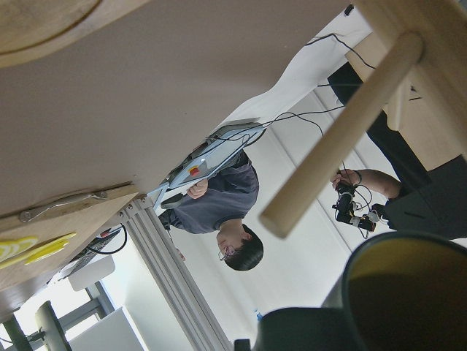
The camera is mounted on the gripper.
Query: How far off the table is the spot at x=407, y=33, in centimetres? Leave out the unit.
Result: 11.9
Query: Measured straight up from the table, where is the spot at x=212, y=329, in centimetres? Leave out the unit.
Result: 26.5
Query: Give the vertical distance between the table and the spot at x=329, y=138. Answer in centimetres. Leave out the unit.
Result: 13.8
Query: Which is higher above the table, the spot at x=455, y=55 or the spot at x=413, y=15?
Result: spot at x=455, y=55
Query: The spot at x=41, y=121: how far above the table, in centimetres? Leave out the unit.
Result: 0.0
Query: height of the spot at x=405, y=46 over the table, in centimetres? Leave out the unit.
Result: 12.3
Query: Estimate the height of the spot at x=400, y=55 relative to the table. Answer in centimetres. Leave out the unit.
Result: 12.5
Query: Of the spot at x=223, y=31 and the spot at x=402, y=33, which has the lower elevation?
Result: spot at x=223, y=31
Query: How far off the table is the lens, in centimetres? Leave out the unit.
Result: 14.7
